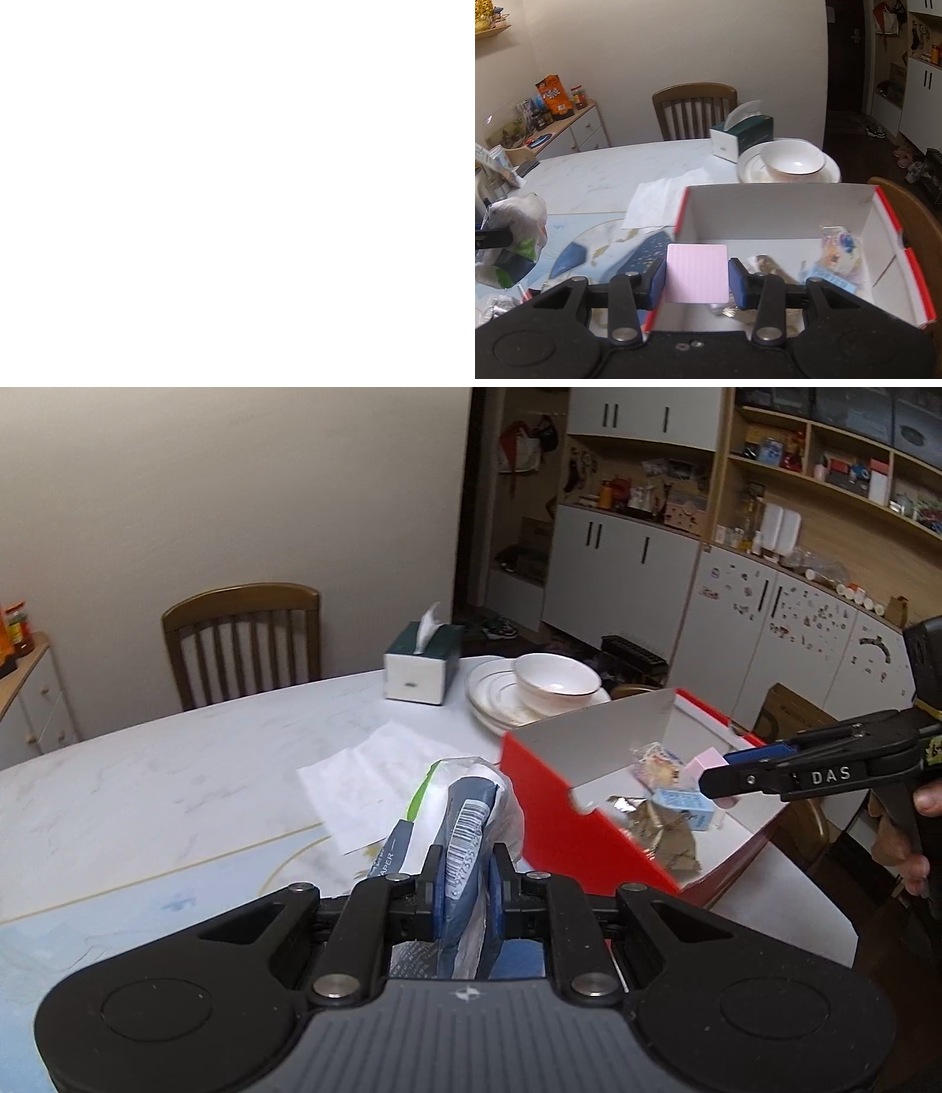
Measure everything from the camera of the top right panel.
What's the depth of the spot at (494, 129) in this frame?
Approximately 787 millimeters.
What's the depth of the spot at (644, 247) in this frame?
Approximately 399 millimeters.
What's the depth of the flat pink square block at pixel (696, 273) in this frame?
Approximately 144 millimeters.
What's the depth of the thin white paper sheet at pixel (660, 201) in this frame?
Approximately 488 millimeters.
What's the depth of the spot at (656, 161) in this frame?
Approximately 627 millimeters.
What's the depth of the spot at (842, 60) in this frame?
Approximately 2264 millimeters.
